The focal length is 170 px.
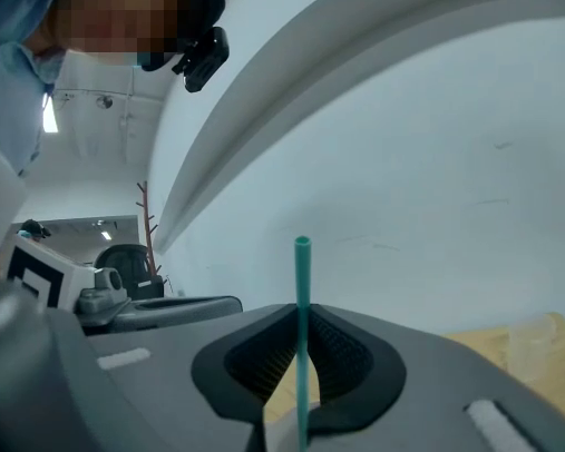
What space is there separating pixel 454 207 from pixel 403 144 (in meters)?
0.16

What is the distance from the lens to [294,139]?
0.46 m

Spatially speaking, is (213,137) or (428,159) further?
(213,137)

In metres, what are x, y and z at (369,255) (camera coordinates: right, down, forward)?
(0.188, 0.066, 0.333)

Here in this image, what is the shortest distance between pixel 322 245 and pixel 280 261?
6.63 inches

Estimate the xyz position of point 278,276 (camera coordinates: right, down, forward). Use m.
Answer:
(-0.016, 0.166, 0.540)

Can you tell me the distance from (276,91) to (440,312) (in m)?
0.73

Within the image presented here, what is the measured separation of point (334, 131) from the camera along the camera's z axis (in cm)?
36.7

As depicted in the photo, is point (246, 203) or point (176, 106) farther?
point (176, 106)

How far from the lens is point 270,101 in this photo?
496 mm

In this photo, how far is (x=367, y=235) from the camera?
0.34m

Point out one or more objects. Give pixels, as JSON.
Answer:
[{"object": "thin teal straw", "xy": [302, 274]}]

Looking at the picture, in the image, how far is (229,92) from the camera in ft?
1.39

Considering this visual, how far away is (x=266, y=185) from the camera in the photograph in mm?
549

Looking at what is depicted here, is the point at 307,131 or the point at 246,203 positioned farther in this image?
the point at 246,203

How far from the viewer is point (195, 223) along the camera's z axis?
1.06m

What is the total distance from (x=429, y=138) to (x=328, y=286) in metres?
0.41

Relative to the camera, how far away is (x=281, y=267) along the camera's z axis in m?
0.53
